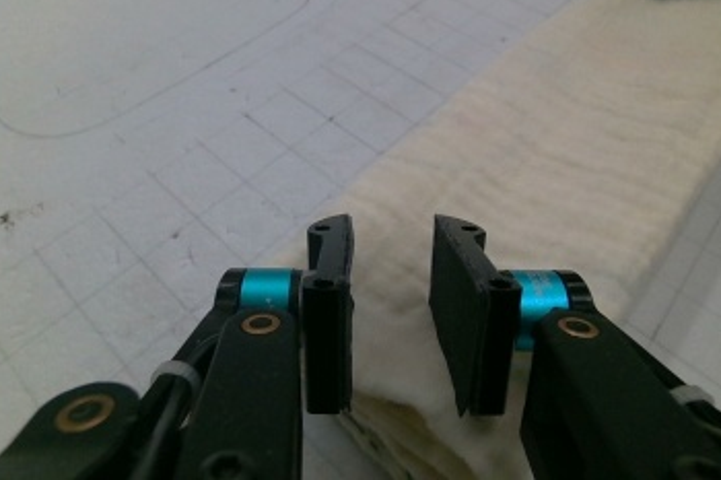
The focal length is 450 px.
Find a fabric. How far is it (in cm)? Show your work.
Position in the image: (567, 153)
Edges: (419, 129), (649, 269)
Size in the image = √((649 - 419)² + (269 - 129)²) = 269 px
Actual size ≈ 8.0 cm
Depth = focal length · actual size / size in the image = 450 · 8.0 / 269 = 13.4 cm
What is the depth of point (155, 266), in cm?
12.8
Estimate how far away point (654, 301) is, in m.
0.123
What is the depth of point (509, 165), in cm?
14.6
